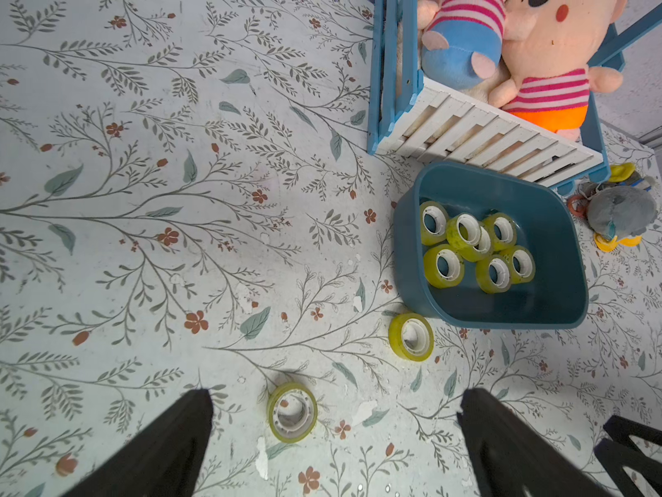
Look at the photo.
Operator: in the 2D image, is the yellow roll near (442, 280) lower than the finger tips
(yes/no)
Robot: No
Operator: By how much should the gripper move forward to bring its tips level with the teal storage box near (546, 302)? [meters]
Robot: 0.241 m
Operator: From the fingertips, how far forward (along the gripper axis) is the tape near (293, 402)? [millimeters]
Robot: 105 mm
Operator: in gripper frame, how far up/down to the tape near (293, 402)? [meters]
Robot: Down: 0.147 m
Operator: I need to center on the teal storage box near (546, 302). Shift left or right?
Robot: Right
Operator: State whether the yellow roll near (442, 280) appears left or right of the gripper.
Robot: Right
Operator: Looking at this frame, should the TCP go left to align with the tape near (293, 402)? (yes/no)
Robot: Yes
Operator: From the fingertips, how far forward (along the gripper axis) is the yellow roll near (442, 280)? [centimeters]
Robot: 21.7 cm
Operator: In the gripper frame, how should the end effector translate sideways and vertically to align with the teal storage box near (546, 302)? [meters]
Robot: Right: 0.276 m and down: 0.147 m
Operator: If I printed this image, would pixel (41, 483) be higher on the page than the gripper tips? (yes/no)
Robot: No
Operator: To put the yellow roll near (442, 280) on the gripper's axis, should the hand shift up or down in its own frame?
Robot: Down
